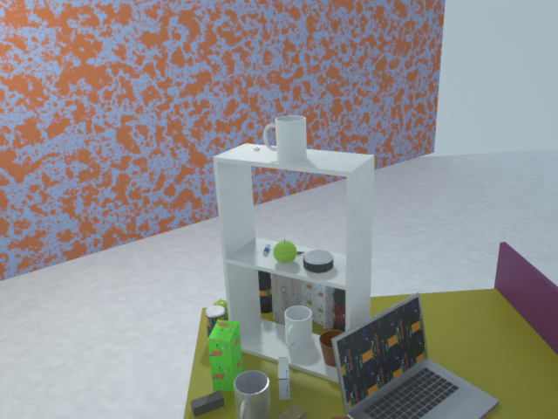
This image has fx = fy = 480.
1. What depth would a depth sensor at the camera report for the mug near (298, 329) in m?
I'd estimate 1.5 m.
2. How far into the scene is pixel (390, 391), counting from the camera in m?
1.3 m or so.
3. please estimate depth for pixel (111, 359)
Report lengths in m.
I'd say 2.6 m.
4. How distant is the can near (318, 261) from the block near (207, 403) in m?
0.5 m or so.
